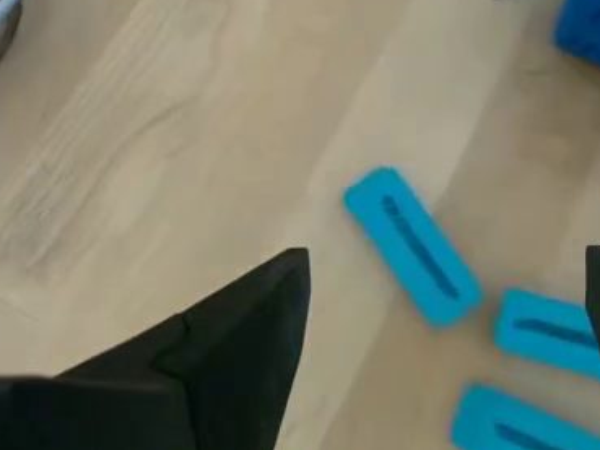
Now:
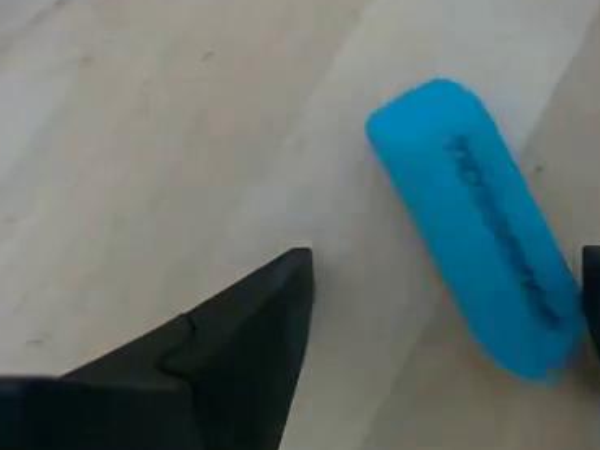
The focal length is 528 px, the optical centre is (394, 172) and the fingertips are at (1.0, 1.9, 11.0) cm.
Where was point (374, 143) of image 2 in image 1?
[347, 207]
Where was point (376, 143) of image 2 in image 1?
[348, 207]
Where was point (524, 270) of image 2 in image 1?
[436, 270]
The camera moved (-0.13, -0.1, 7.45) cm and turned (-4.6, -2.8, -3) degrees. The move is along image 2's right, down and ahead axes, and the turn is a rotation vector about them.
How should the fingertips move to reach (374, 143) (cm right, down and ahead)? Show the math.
In image 1: (347, 207)
Lens distortion: too large to triangulate
Depth ≈ 10.3 cm
Right of the camera = (x − centre x) × depth ÷ focal length = (374 − 394) × 10.3 ÷ 528 = -0.4 cm
Down from the camera = (y − centre y) × depth ÷ focal length = (143 − 172) × 10.3 ÷ 528 = -0.6 cm
From the fingertips = (right, down, depth) − fingertips = (-0.4, -0.6, 10.3) − (1.0, 1.9, 11.0) = (-1.4, -2.5, -0.7) cm
If I closed now, would that point be between the fingertips? no
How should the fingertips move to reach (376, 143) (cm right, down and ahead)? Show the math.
In image 1: (348, 207)
Lens distortion: too large to triangulate
Depth ≈ 10.3 cm
Right of the camera = (x − centre x) × depth ÷ focal length = (376 − 394) × 10.3 ÷ 528 = -0.4 cm
Down from the camera = (y − centre y) × depth ÷ focal length = (143 − 172) × 10.3 ÷ 528 = -0.6 cm
From the fingertips = (right, down, depth) − fingertips = (-0.4, -0.6, 10.3) − (1.0, 1.9, 11.0) = (-1.4, -2.5, -0.7) cm
If I closed now, would that point be between the fingertips? no
